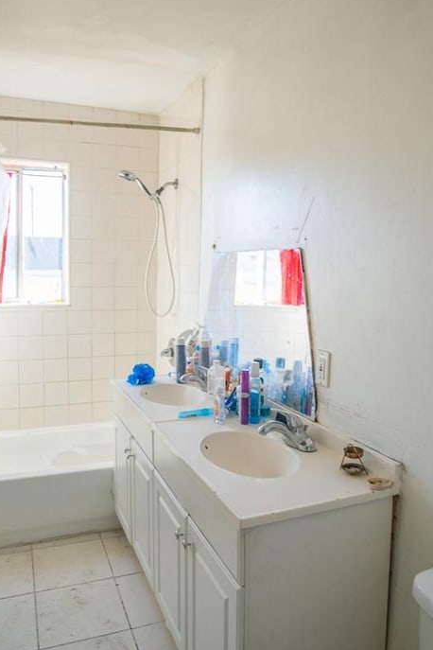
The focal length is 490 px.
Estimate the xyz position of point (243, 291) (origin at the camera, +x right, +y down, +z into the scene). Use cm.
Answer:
(12, -15, 219)

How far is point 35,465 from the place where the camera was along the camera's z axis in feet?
9.99

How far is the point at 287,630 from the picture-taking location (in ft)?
4.03

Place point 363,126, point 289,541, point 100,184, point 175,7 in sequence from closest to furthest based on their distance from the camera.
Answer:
1. point 289,541
2. point 363,126
3. point 175,7
4. point 100,184

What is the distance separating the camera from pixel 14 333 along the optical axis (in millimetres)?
3162

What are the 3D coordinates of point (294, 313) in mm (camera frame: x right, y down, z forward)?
(284, -41, 1816)

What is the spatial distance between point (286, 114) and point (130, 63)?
1032 millimetres

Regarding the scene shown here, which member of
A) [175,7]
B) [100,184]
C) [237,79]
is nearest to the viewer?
[175,7]

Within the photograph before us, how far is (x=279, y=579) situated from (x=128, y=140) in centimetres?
292

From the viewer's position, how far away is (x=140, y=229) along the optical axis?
11.2 feet

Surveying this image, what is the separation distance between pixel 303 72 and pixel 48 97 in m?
1.90

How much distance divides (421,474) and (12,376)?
2.65m

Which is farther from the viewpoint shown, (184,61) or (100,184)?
(100,184)

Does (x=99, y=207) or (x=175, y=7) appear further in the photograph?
(x=99, y=207)

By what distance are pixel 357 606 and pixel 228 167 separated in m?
1.83

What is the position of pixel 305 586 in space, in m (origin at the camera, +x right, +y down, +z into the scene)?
(0.22, 0.66, 1.24)

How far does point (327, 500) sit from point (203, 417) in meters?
0.75

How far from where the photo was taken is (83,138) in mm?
3214

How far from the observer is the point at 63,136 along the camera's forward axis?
317cm

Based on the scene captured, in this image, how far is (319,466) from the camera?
4.80 feet

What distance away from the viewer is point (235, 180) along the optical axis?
2257 mm

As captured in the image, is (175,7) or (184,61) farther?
(184,61)

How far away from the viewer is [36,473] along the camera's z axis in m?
2.47
